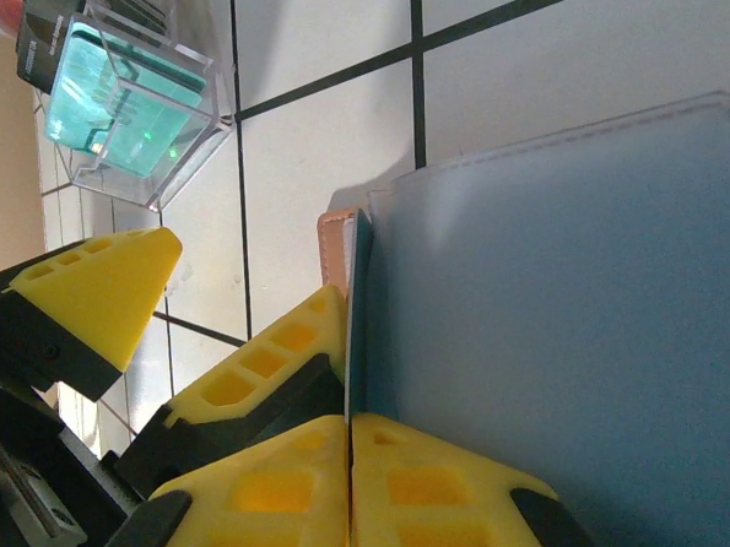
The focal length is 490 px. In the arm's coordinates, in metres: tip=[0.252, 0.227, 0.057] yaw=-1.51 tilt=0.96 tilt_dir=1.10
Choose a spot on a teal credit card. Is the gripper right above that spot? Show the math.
Teal credit card: at (90, 108)
Where the gripper would land: (460, 401)
Offset right in the image: about -0.179 m
Offset up in the image: about 0.105 m
Image right, in the arm's axes = (cos(yaw), sin(yaw)) = (cos(-1.51), sin(-1.51)) = (0.061, -0.998)
Image up, in the arm's axes = (-sin(yaw), cos(yaw)) = (0.998, 0.061)
Move = offset right * image right + offset up * image up = -0.179 * (0.061, -0.998) + 0.105 * (0.998, 0.061) = (0.094, 0.185) m
New position = tip + move = (0.252, 0.227) + (0.094, 0.185) = (0.346, 0.412) m
Distance to move = sqrt(0.094^2 + 0.185^2) = 0.208 m
Lined up (within 0.02 m)? 0.208 >= 0.02, so no
